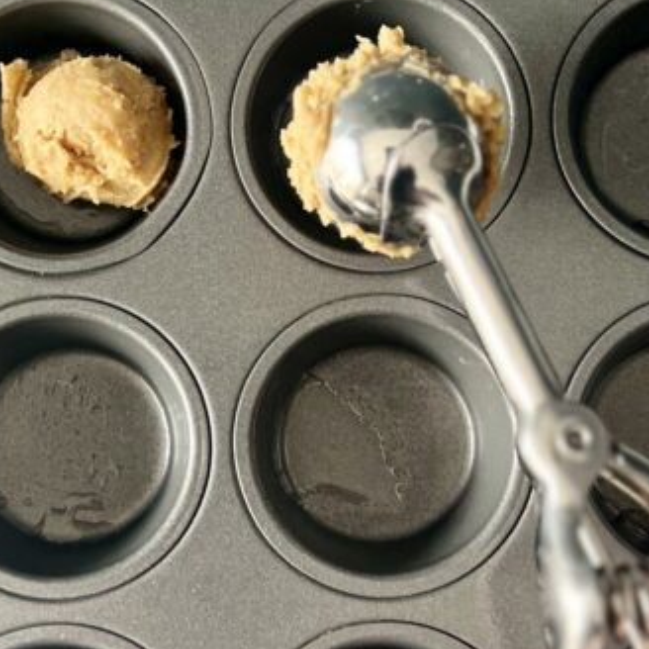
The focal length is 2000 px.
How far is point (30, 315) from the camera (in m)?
0.336
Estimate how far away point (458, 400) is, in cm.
35.3
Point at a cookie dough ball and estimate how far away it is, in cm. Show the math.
Position in the image: (343, 80)
Edge pixels: (281, 139), (505, 109)
Span in the image = sqrt((505 - 281)^2 + (139 - 109)^2) = 226 px
Real span ≈ 3.8 cm
Depth = focal length * real span / span in the image = 2000 * 3.8 / 226 = 33.6 cm
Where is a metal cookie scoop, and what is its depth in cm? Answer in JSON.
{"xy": [560, 454], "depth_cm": 27.3}
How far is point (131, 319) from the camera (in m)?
0.334
